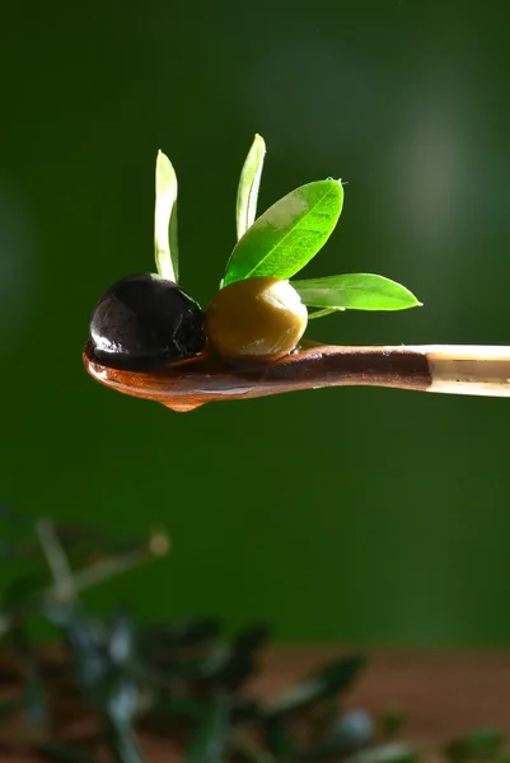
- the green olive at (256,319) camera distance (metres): 0.238
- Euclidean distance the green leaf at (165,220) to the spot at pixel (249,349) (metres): 0.033
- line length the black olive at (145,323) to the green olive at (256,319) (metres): 0.019
